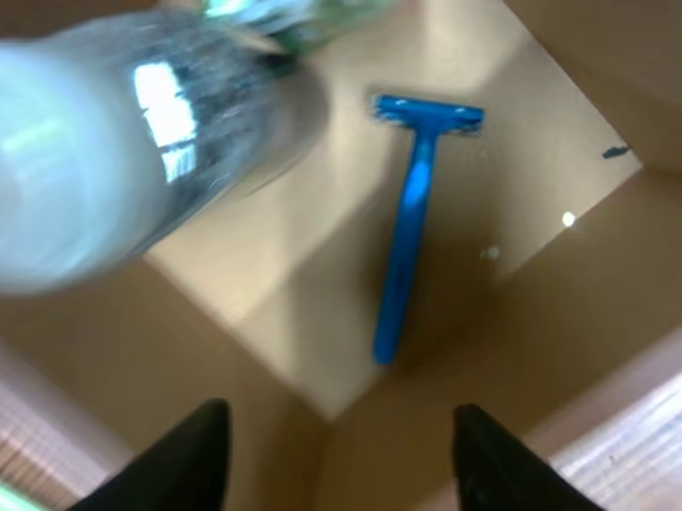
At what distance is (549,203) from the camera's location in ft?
0.613

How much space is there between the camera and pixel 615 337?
0.126 metres

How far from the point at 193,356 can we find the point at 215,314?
34mm

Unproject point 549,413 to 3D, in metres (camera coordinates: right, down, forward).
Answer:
(0.057, 0.043, 0.125)

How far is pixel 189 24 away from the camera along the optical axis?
0.093 metres

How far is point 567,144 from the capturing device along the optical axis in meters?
0.179

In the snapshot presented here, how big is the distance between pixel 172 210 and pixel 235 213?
0.114 meters

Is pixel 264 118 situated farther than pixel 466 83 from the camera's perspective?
No

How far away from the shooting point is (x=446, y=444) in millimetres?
150

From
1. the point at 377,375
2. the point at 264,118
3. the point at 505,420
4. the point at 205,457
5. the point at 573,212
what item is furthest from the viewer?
the point at 377,375

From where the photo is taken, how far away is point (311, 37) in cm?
17.9

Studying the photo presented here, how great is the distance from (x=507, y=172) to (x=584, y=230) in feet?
0.126

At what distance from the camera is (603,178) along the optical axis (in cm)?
18.1

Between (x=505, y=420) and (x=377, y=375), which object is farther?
(x=377, y=375)

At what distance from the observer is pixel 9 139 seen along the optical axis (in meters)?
0.068

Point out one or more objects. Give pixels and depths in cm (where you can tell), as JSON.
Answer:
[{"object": "clear pump bottle", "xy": [76, 156]}, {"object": "green packet", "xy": [301, 12]}, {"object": "blue razor", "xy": [407, 226], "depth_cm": 19.3}]

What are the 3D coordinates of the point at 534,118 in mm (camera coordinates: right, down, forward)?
(75, -53, 178)

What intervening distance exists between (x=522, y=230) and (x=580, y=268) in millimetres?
33
